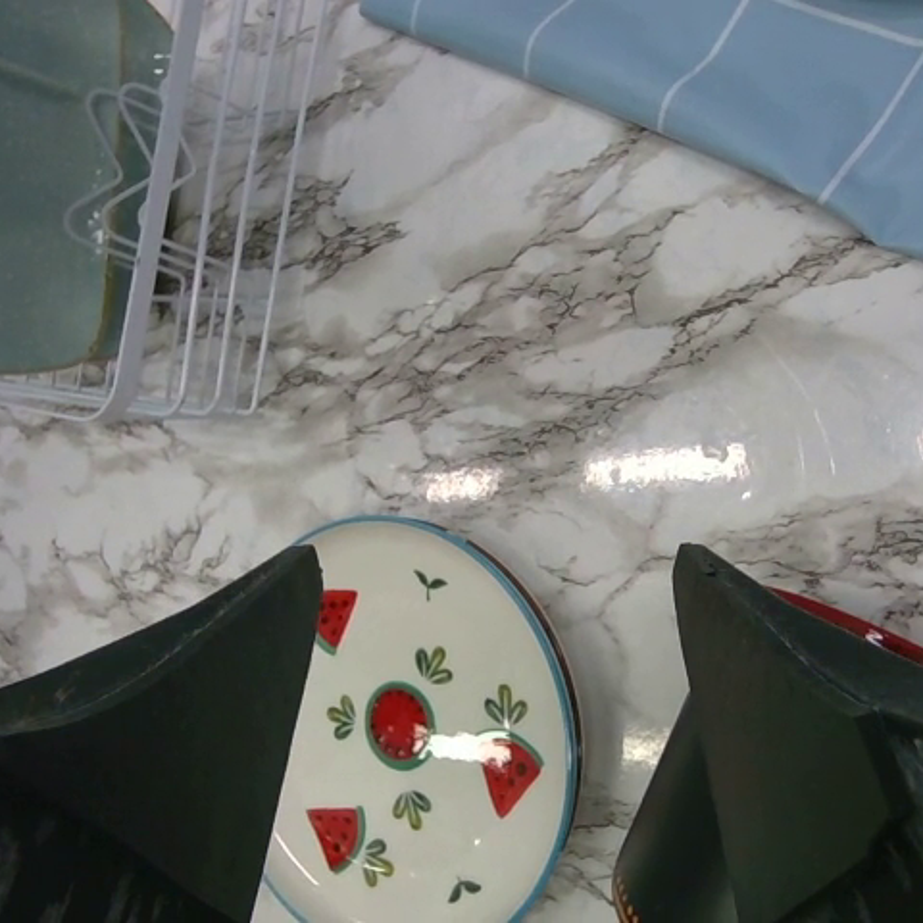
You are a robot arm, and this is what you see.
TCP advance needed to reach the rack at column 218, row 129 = 384 millimeters
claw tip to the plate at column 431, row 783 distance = 245 millimeters
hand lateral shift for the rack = 183 millimeters left
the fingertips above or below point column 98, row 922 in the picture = above
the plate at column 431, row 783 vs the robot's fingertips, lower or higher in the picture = lower
